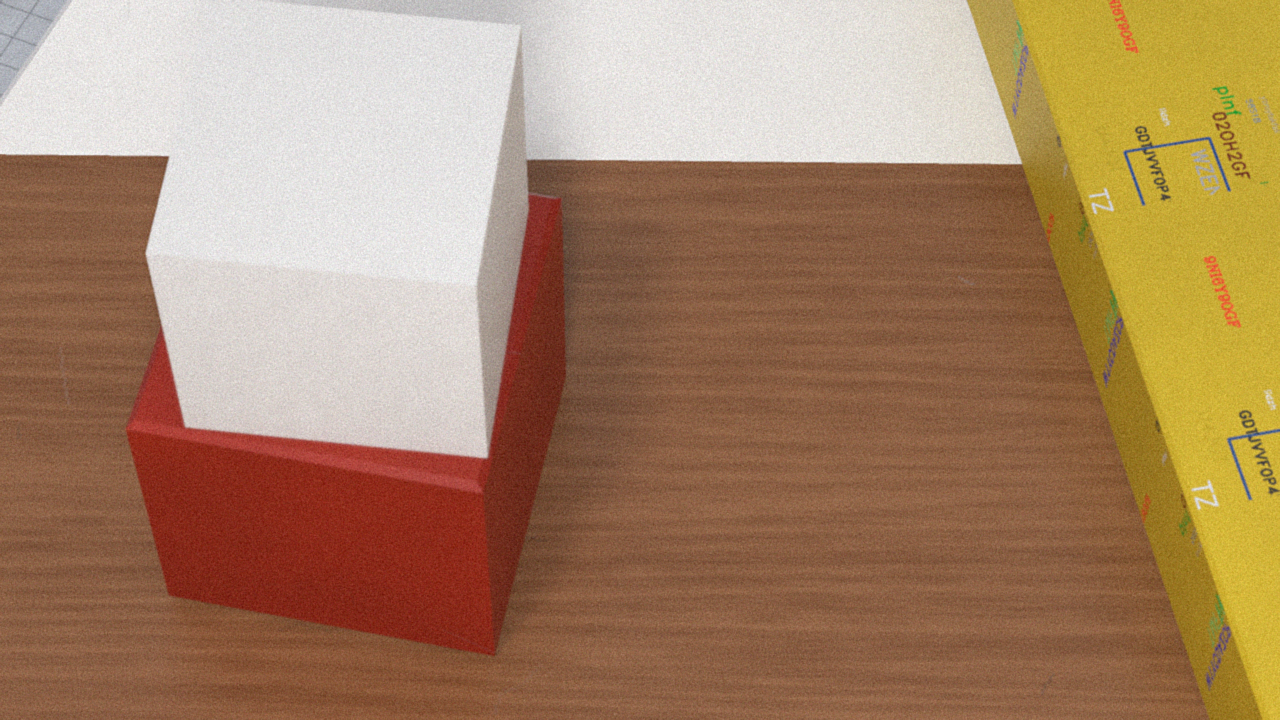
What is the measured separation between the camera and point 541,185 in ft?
1.698

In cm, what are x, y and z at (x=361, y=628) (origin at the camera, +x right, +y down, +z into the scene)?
(-4.3, 4.2, 46.9)

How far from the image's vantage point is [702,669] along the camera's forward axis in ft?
1.535

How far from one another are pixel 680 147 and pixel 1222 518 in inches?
4.80

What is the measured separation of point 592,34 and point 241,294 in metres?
0.152

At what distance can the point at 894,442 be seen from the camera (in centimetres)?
49.0

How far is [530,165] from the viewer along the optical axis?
1.706 feet

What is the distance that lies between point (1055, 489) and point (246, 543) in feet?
0.427

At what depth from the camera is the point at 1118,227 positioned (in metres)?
0.482

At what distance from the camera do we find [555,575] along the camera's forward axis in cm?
47.7

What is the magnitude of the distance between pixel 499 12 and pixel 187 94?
0.138 meters

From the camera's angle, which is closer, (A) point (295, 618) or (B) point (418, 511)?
(B) point (418, 511)

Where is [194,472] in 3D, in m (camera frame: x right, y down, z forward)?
(-0.064, 0.016, 0.437)

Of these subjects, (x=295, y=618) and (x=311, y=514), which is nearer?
(x=311, y=514)

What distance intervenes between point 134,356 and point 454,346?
0.365 feet

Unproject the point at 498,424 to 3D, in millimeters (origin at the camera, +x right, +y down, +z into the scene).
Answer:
(-20, 9, 431)

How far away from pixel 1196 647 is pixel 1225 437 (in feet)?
0.107

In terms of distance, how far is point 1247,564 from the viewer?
0.449 m

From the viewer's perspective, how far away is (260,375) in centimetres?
41.6

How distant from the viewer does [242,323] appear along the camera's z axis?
0.405 m

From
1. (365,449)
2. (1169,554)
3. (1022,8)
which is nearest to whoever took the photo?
(365,449)

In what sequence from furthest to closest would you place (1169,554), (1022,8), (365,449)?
(1022,8) → (1169,554) → (365,449)

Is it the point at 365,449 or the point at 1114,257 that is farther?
the point at 1114,257
